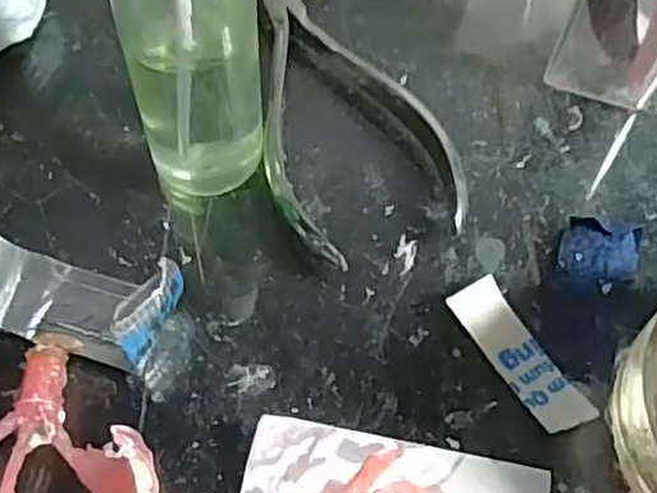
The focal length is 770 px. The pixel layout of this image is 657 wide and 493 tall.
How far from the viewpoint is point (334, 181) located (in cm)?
24.3

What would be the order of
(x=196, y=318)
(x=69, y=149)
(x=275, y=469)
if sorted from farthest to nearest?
(x=69, y=149), (x=196, y=318), (x=275, y=469)

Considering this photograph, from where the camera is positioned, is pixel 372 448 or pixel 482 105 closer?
pixel 372 448

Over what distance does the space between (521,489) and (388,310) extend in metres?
0.06

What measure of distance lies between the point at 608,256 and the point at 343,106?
0.308ft

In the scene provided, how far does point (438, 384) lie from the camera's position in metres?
0.21

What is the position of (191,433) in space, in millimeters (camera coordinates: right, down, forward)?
(-37, 51, 200)

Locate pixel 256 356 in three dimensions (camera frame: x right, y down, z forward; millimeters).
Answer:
(-20, 31, 211)

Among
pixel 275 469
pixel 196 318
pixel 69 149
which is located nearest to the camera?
pixel 275 469

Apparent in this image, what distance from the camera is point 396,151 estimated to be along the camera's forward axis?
0.25 meters

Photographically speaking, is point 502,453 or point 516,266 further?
point 516,266

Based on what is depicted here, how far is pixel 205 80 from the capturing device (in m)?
0.20

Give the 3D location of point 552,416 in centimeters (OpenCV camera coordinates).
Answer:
(5.8, 4.5, 20.3)

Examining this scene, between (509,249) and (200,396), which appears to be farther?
(509,249)

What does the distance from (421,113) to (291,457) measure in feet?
0.36

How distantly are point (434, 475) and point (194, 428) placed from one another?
0.213ft

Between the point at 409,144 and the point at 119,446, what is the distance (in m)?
0.13

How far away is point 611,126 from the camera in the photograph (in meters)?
0.26

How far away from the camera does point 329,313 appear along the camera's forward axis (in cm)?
22.1

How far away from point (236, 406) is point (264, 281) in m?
0.04

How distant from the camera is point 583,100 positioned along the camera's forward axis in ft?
0.85

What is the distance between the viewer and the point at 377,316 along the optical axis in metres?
0.22

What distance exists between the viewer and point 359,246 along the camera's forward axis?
22.9cm
